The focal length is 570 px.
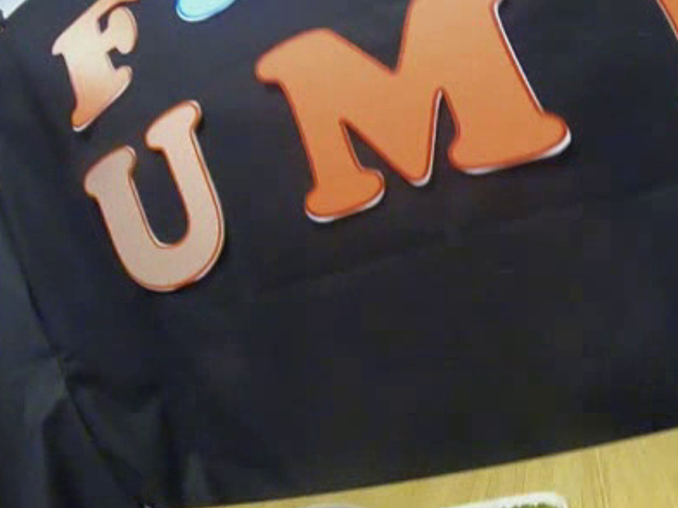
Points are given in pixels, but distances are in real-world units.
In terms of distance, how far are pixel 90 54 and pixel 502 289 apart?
36.85 inches

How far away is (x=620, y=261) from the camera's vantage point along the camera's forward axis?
0.64 m

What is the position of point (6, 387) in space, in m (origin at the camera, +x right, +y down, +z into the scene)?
(-0.712, 0.270, 1.027)

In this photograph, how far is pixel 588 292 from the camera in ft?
2.17

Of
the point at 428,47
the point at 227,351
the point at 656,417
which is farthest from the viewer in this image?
the point at 227,351

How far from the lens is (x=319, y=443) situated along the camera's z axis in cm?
87.8

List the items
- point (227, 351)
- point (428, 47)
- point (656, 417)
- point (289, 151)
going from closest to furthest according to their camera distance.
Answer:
point (656, 417)
point (428, 47)
point (289, 151)
point (227, 351)

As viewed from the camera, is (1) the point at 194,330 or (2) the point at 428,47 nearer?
(2) the point at 428,47

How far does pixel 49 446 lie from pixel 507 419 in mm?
910

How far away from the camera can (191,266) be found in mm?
946

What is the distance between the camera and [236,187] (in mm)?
879

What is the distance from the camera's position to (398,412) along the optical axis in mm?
801

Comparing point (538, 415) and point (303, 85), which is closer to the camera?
point (538, 415)

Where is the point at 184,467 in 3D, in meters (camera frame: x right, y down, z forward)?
(-0.335, 0.489, 1.073)

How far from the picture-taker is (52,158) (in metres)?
1.09

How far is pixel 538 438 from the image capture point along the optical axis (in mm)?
702

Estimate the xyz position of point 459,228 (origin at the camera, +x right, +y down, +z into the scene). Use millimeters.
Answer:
(154, -41, 731)

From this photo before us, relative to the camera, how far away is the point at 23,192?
115.5 centimetres

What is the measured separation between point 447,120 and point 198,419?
738 millimetres

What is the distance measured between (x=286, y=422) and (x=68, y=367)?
0.56 meters

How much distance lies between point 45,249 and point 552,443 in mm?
1082

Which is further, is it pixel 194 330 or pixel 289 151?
pixel 194 330

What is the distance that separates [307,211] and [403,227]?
0.15 m
